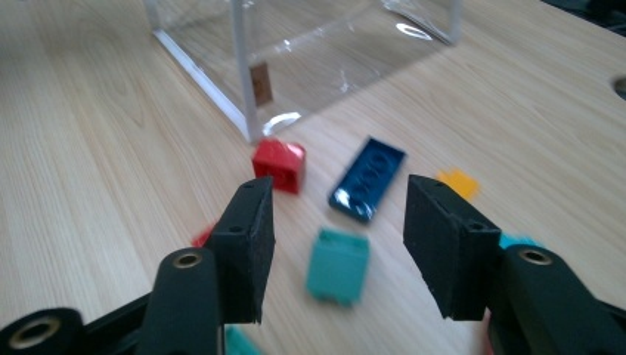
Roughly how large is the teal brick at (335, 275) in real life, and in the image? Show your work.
Actual size ~ 3.9 cm
Endpoints: (331, 299), (345, 232)
Size in the image = sqrt((345 - 331)**2 + (299 - 232)**2) = 68 px
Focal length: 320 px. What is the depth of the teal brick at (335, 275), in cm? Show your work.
Distance from the camera = focal length * actual size / size in the image = 320 * 3.9 / 68 = 18.4 cm
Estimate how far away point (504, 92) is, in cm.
29.5
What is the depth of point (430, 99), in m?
0.288
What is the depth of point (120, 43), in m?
0.334
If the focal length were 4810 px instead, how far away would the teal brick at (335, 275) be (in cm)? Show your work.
Distance from the camera = focal length * actual size / size in the image = 4810 * 3.9 / 68 = 275.9 cm
